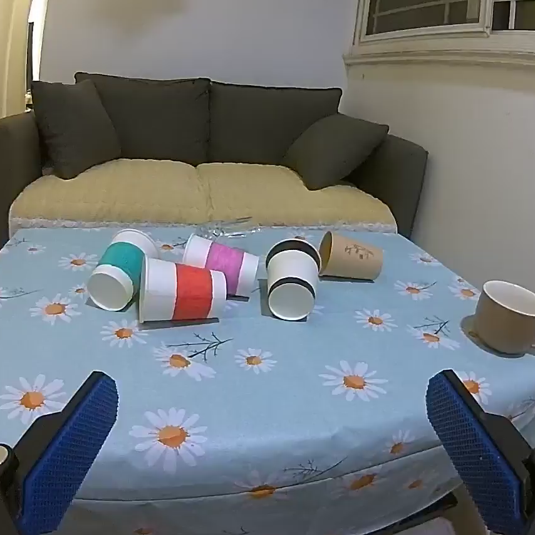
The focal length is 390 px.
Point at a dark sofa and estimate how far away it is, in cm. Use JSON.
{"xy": [203, 143], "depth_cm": 143.3}
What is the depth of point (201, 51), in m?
1.43
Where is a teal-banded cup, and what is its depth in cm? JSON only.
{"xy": [114, 270], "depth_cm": 40.9}
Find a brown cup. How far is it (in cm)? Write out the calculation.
Position in the image: (351, 255)
Endpoints: (348, 278), (353, 240)
Apparent size = √((353 − 348)² + (278 − 240)²) = 38 px
Real size ≈ 5.7 cm
Depth = focal length × real size / apparent size = 390 × 5.7 / 38 = 58.5 cm
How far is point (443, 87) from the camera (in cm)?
102.5
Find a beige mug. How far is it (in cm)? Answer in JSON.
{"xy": [513, 316], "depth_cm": 39.9}
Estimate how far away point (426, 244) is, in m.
1.16
